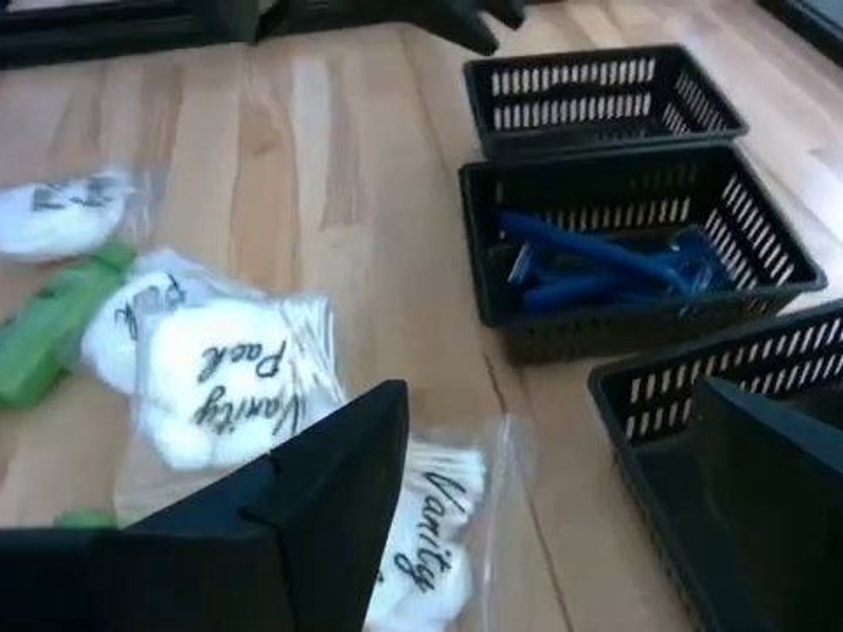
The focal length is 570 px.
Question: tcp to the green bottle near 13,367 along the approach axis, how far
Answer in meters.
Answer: approximately 0.137 m

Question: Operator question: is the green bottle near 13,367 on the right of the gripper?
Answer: no

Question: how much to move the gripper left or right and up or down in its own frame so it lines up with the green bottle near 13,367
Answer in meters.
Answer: left 0.237 m, down 0.059 m

